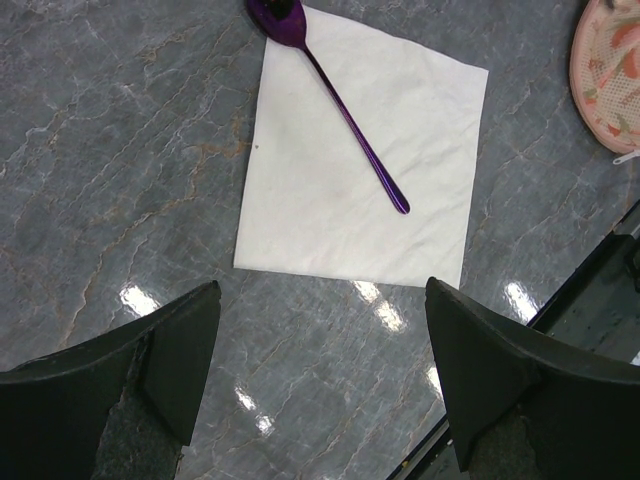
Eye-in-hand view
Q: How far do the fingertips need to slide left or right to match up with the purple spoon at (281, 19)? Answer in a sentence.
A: That's 2.9 cm to the left.
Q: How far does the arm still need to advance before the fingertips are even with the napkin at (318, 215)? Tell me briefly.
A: 13.2 cm more.
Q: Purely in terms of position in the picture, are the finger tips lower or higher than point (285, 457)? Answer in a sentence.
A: The finger tips are higher in the picture.
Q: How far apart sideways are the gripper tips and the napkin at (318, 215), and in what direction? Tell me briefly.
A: 0.4 cm to the left, approximately.
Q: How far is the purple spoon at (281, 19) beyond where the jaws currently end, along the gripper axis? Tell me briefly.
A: 21.8 cm or so.
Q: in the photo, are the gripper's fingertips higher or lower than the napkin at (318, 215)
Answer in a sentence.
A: The gripper's fingertips are lower in the photo.
